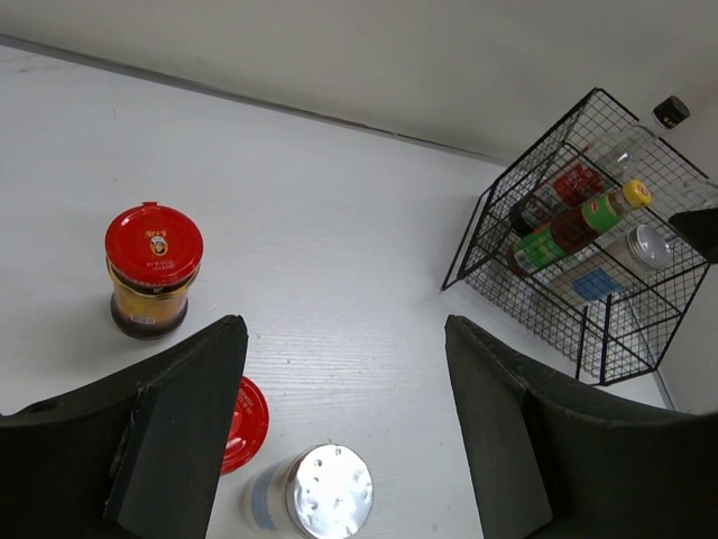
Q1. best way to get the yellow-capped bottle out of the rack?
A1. Grip its body, ease it out slowly

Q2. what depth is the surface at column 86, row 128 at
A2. Roughly 18.8 in.

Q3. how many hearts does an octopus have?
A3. Three

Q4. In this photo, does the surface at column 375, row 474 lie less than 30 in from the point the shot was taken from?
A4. Yes.

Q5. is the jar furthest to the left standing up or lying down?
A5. Standing upright

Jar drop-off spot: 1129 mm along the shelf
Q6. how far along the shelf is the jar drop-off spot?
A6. The jar drop-off spot is 1129 mm along the shelf.

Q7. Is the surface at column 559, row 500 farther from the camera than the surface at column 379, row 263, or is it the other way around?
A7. The surface at column 379, row 263.

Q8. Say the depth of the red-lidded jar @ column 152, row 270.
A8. Roughly 12.0 in.

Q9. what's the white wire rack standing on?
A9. The rack is black; it's on the white surface

